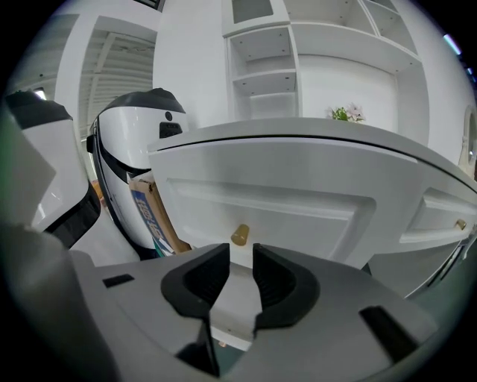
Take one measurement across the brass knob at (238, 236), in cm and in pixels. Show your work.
Physical size ≈ 2.5 cm
Edges: (237, 244), (242, 224)
Apparent size = √((242 − 237)² + (244 − 224)²) = 21 px
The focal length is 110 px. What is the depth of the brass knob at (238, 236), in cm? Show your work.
Distance from the camera = focal length × physical size ÷ apparent size = 110 × 2.5 ÷ 21 = 13.1 cm
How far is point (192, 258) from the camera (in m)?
0.07
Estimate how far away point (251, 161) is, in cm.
10.5
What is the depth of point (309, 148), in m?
0.08
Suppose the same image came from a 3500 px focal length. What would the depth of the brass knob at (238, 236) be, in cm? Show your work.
Distance from the camera = focal length × physical size ÷ apparent size = 3500 × 2.5 ÷ 21 = 416.7 cm
